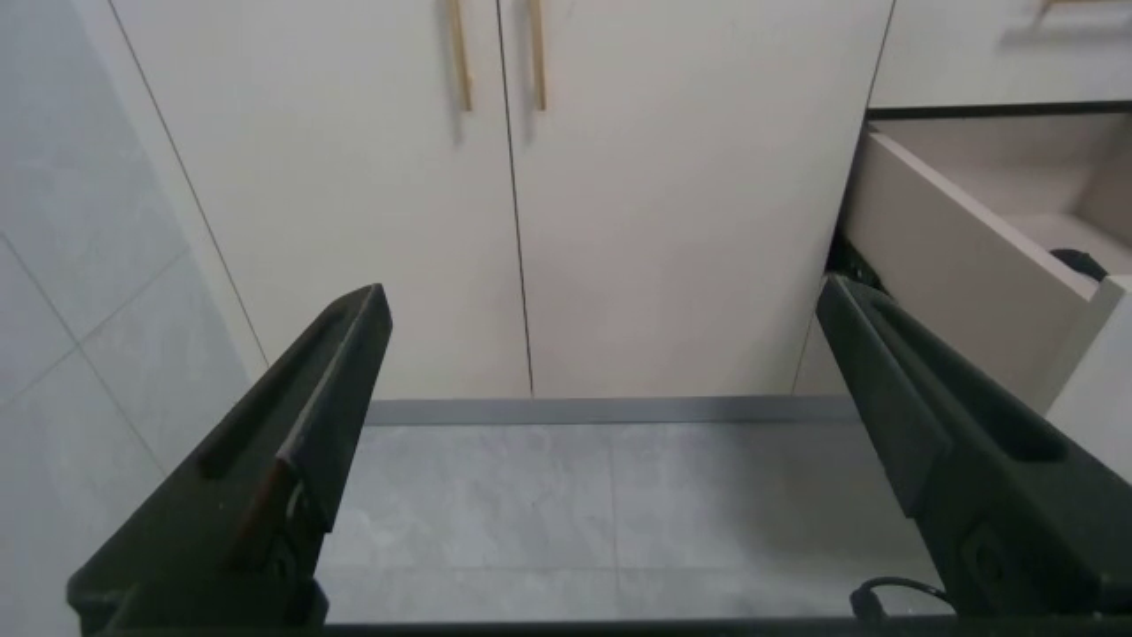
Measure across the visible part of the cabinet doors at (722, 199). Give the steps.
Actual span ≈ 41.8 cm
Endpoints: (517, 199), (839, 199)
Span in pixels = 839 - 517 = 322 px
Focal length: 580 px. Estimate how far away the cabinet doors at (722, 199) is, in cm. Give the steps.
Distance from the camera = focal length * actual span / span in pixels = 580 * 41.8 / 322 = 75.3 cm
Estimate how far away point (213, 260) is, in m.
0.782
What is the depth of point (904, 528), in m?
0.869
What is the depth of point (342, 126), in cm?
68.2
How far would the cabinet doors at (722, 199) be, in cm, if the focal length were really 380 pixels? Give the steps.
Distance from the camera = focal length * actual span / span in pixels = 380 * 41.8 / 322 = 49.3 cm
